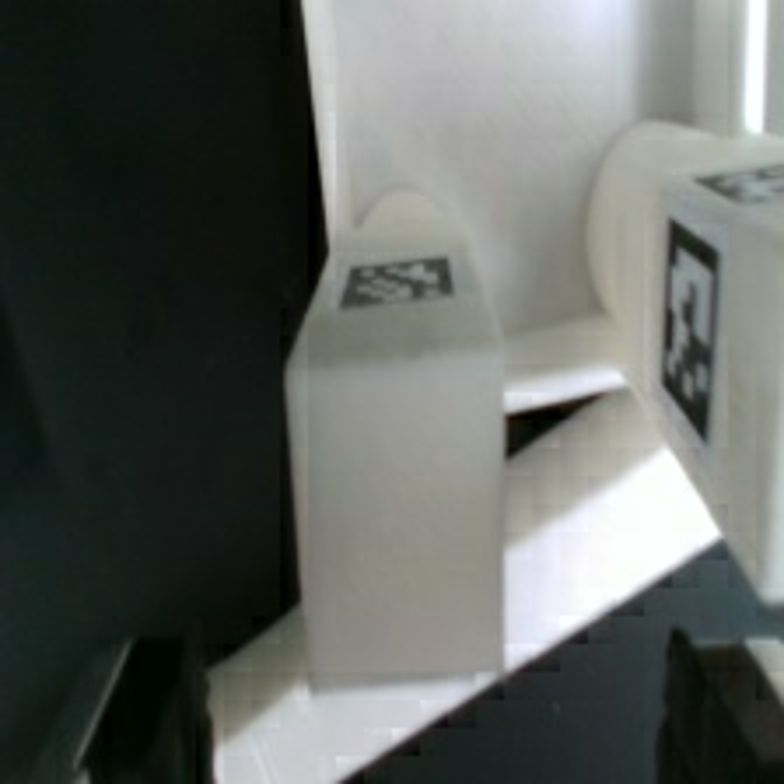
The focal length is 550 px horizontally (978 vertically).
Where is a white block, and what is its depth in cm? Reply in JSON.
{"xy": [397, 421], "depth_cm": 7.7}
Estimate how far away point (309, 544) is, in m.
0.08
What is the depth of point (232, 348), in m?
0.17
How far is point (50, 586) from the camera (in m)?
0.18
